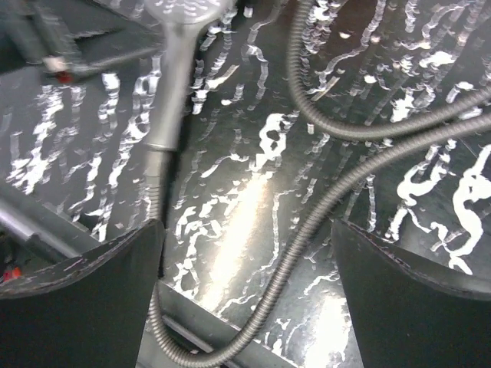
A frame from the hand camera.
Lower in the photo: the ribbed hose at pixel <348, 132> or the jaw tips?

the jaw tips

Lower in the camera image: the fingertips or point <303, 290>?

point <303, 290>

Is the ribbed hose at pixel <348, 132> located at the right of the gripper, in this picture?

yes

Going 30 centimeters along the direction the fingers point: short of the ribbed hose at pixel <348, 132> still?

no

